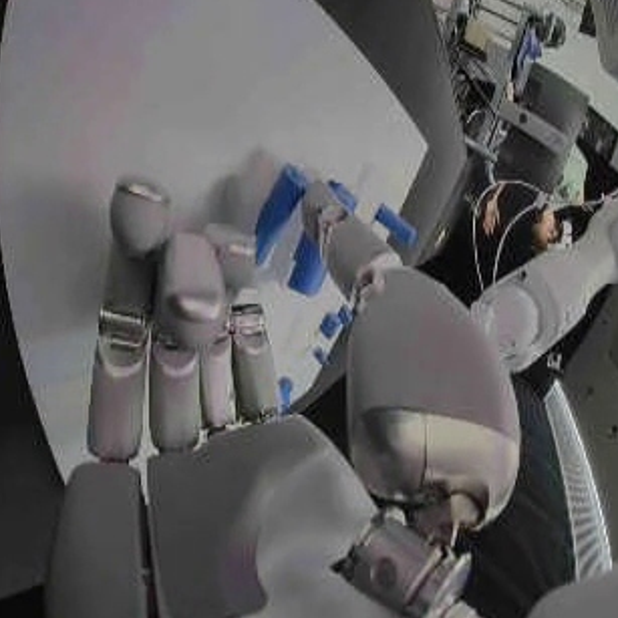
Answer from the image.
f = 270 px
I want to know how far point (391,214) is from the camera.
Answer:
~256 mm
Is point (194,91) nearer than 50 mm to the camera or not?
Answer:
No
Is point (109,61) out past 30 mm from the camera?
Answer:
Yes
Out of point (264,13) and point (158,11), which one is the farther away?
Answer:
Point (264,13)
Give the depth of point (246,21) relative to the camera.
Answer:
~80 mm
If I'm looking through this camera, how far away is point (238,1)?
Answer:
~73 mm
